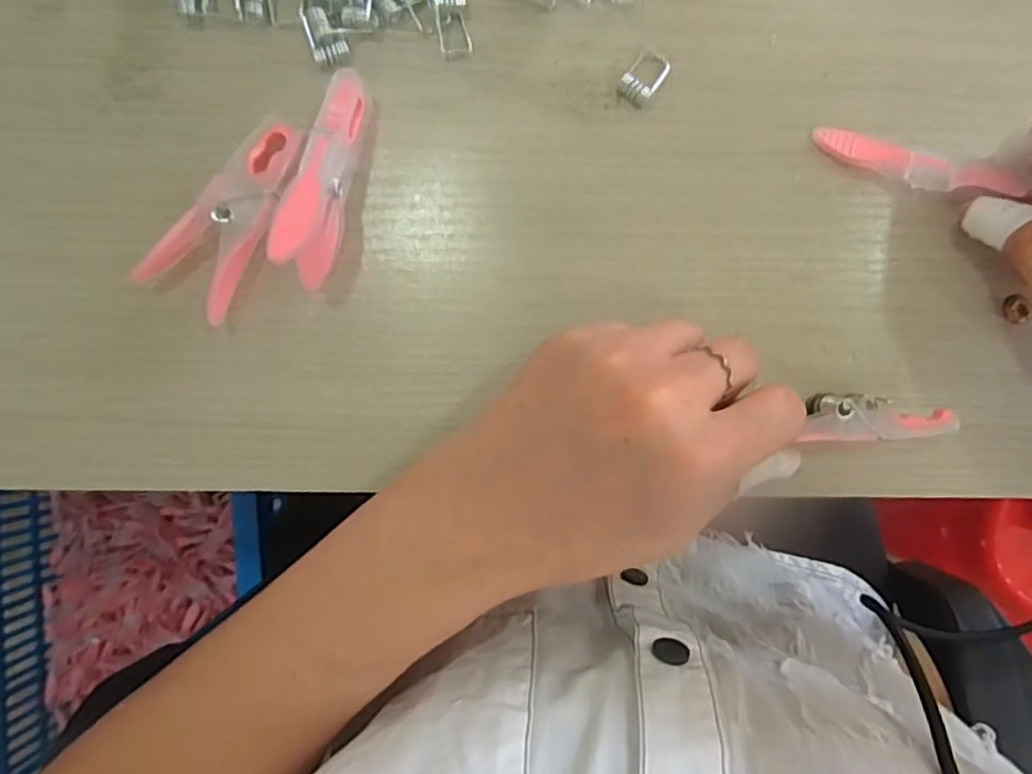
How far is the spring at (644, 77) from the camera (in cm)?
25.6
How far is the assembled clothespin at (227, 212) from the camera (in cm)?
24.0
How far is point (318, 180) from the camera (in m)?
0.23
